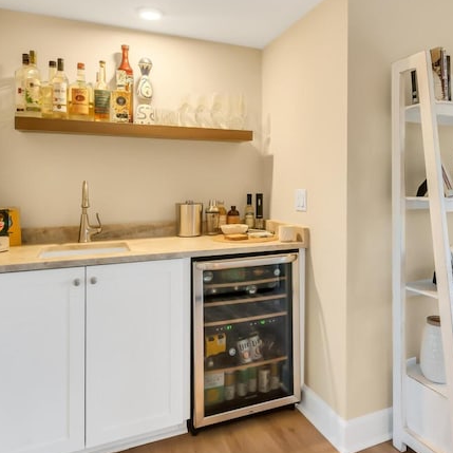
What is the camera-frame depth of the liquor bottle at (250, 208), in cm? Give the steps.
Edge pixels: (249, 192), (249, 228)
True span across the view ≈ 23.4 cm
Span in the image = 228 - 192 = 36 px
Focal length ≈ 420 px
Distance = focal length · true span / span in the image = 420 · 23.4 / 36 = 273.0 cm
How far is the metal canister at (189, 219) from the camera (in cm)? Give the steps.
Edge pixels: (189, 200), (189, 238)
True span across the view ≈ 22.4 cm
Span in the image = 238 - 200 = 38 px
Distance = focal length · true span / span in the image = 420 · 22.4 / 38 = 247.6 cm
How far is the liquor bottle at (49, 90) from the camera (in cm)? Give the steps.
Edge pixels: (50, 60), (46, 114)
True span across the view ≈ 28.7 cm
Span in the image = √((50 - 46)² + (114 - 60)²) = 54 px
Distance = focal length · true span / span in the image = 420 · 28.7 / 54 = 223.2 cm
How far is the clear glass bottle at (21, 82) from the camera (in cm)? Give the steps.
Edge pixels: (23, 52), (18, 112)
True span across the view ≈ 30.9 cm
Span in the image = √((23 - 18)² + (112 - 52)²) = 60 px
Distance = focal length · true span / span in the image = 420 · 30.9 / 60 = 216.3 cm
